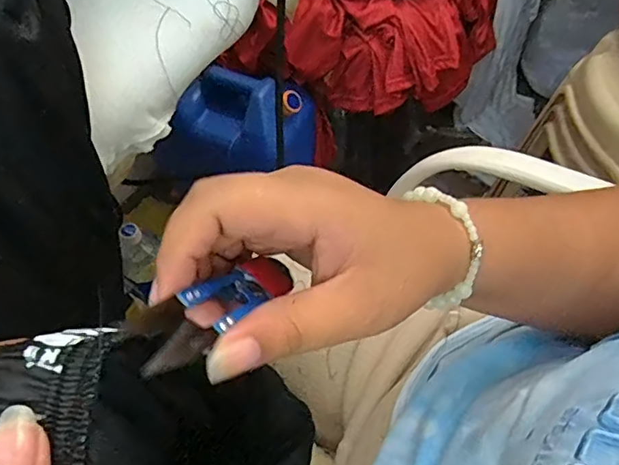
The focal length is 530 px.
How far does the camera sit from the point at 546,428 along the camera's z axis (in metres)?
0.220

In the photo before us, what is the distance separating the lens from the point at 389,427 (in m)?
0.342

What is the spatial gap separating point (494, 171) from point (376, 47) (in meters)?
0.435

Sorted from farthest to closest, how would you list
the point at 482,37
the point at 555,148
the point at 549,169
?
the point at 482,37, the point at 555,148, the point at 549,169

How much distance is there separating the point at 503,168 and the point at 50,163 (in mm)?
358

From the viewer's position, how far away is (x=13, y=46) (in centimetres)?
28.4

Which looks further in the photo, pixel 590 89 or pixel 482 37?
pixel 482 37

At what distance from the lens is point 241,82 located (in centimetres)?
86.5

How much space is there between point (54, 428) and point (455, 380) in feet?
0.812

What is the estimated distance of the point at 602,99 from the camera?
0.700 metres

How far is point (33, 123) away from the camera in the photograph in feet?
1.013

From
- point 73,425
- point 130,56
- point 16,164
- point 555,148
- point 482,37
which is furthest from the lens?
point 482,37

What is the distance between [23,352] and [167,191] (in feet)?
2.946

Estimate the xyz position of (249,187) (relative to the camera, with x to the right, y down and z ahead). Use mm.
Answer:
(-21, -16, 184)

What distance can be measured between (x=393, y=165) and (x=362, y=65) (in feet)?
0.851

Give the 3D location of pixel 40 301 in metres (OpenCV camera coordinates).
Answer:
(-0.183, 0.046, 0.357)

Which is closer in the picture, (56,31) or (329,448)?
(56,31)

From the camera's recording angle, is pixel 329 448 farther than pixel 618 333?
Yes

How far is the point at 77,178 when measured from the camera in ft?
1.135

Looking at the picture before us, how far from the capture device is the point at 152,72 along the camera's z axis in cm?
41.4

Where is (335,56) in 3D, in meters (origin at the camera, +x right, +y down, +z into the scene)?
(0.041, -0.279, 0.832)

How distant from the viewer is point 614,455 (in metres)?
0.179

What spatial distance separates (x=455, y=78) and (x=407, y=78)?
103mm
